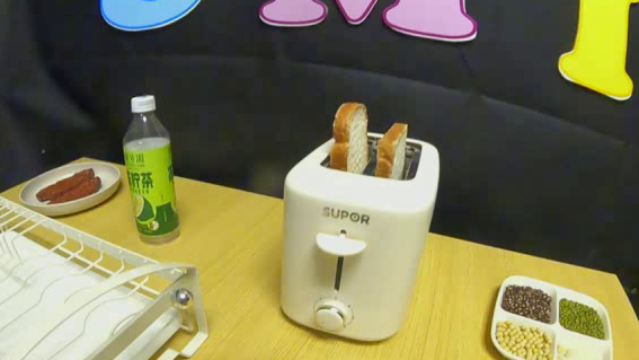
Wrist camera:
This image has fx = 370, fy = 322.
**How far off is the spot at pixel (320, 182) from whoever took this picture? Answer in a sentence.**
The distance from the camera to the spot at pixel (320, 182) is 28.0 centimetres.

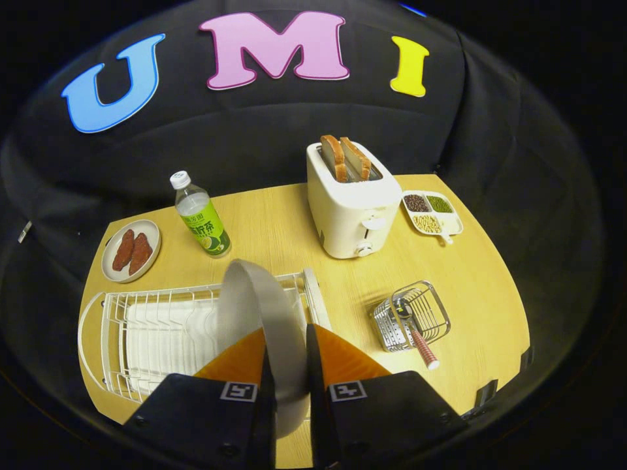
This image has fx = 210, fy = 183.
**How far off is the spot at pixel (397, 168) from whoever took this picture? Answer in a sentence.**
The distance from the camera to the spot at pixel (397, 168) is 71.9 centimetres.

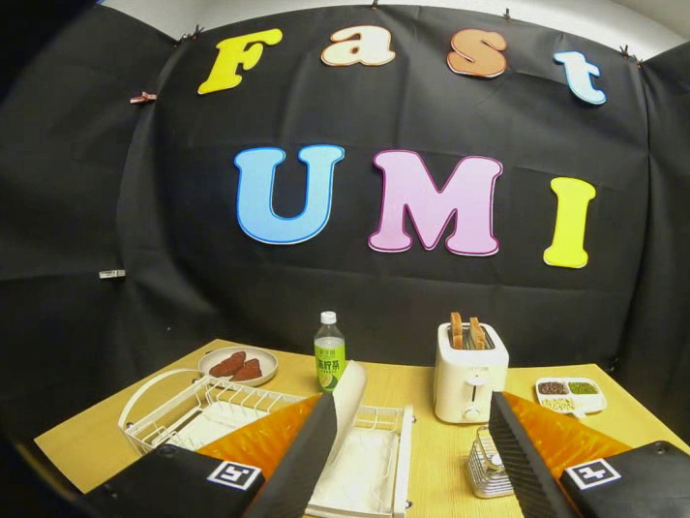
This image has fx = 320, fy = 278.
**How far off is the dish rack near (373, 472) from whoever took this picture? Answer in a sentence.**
The distance from the camera to the dish rack near (373, 472) is 34.8 centimetres.

